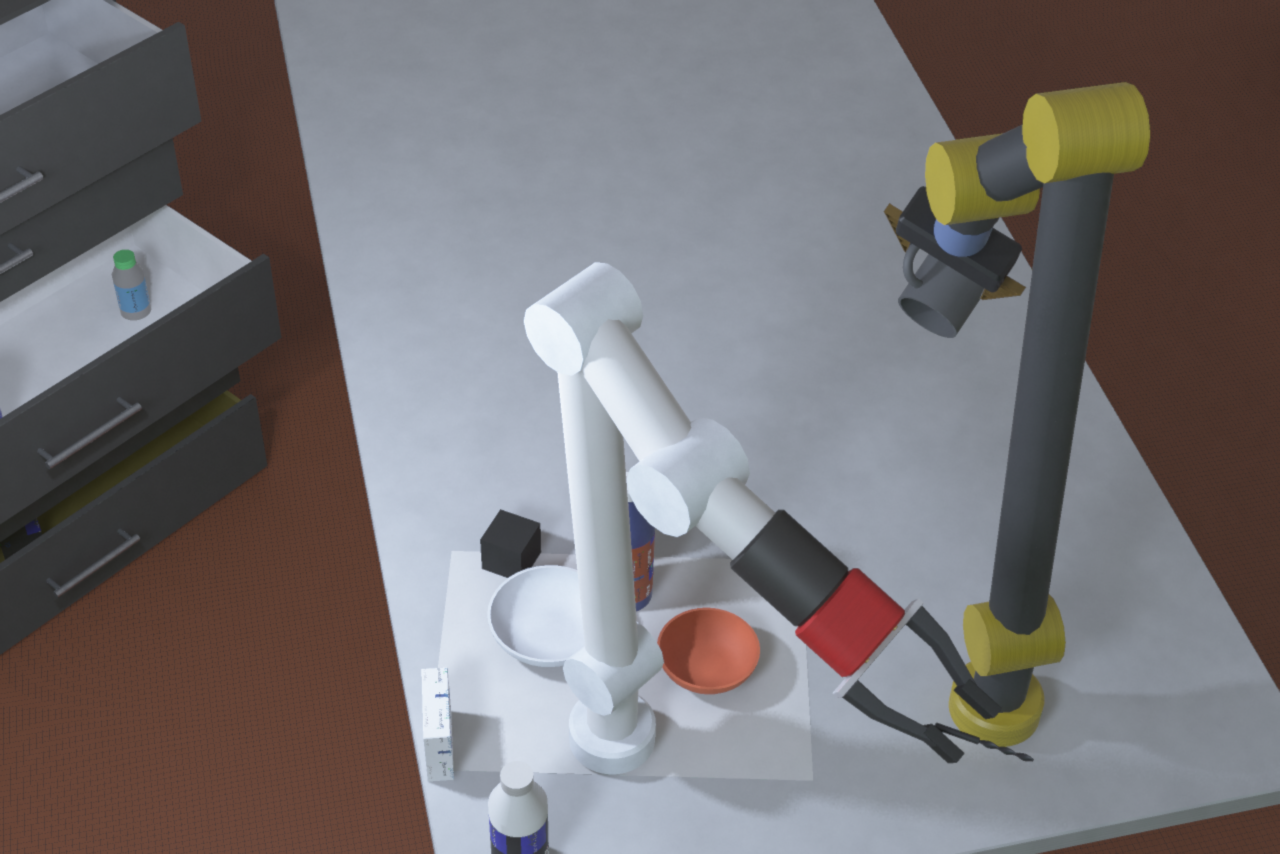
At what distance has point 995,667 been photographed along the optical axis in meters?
1.84

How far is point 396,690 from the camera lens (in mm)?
2734

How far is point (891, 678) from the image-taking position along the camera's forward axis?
1992 mm

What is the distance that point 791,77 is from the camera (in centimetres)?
275.8

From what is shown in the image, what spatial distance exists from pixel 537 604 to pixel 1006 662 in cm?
50.9

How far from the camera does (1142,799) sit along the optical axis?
1892mm

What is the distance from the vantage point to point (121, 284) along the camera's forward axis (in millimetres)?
2722

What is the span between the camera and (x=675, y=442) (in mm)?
1487

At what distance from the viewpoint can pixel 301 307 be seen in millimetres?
3311

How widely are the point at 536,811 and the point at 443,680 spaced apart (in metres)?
0.20

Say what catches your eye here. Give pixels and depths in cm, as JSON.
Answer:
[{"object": "box", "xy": [437, 724], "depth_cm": 184.8}]

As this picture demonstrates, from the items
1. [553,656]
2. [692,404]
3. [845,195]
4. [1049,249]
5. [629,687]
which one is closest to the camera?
[1049,249]

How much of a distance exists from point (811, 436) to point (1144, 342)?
4.130ft

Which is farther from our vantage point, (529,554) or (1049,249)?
(529,554)

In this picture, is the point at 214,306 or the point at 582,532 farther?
the point at 214,306

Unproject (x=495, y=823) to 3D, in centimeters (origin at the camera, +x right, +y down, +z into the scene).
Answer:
(-13.3, 36.4, 174.4)

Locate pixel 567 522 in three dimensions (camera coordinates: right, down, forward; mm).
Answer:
(-82, 107, 2137)

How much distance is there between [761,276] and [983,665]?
74.7 centimetres
